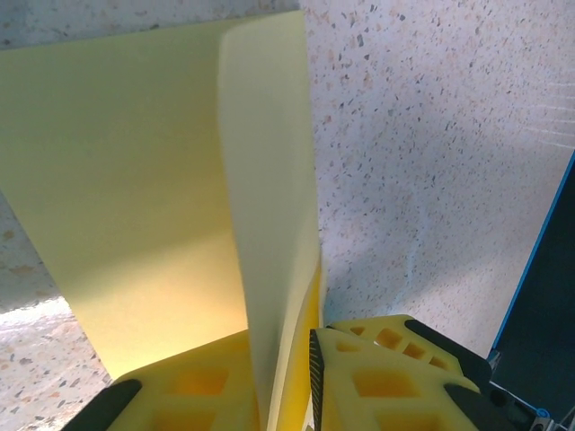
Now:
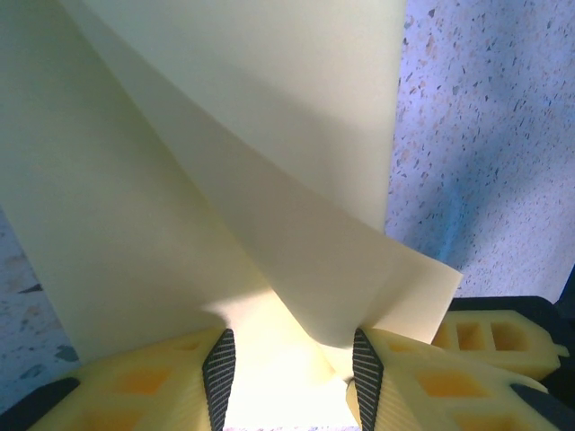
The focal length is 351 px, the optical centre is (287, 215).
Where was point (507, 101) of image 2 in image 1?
[438, 121]
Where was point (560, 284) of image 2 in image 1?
[510, 287]
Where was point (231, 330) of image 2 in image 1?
moved
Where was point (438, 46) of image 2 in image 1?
[374, 80]
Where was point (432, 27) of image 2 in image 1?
[368, 66]
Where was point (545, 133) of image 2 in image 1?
[478, 149]
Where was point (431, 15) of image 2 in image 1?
[367, 58]
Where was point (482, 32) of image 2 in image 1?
[410, 70]
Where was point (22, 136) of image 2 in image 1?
[91, 132]
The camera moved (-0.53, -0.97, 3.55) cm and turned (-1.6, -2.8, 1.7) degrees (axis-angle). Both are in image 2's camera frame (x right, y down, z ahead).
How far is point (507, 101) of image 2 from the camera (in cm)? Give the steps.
In image 1: (438, 121)
Lens distortion: small
Without the rotation = (438, 121) rotated by (1.6, 2.8, -1.7) degrees = (457, 103)
Disparity in x = 457 - 507 = -50 px
Pixels from centre = 457 - 287 = 170 px
Depth = (focal length * move right - pixels from centre * move ahead) / disparity = (351 * (-0.53) - 170 * 3.55) / (-50) = (-186.03 - 603.5) / (-50) = -789.53 / (-50) = 15.8 cm
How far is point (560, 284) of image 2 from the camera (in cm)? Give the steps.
In image 1: (510, 287)
Lens distortion: small
Without the rotation = (510, 287) rotated by (1.6, 2.8, -1.7) degrees = (536, 272)
Disparity in x = 536 - 560 = -24 px
Pixels from centre = 536 - 287 = 249 px
Depth = (focal length * move right - pixels from centre * move ahead) / disparity = (351 * (-0.53) - 249 * 3.55) / (-24) = (-186.03 - 883.95) / (-24) = -1069.98 / (-24) = 44.6 cm
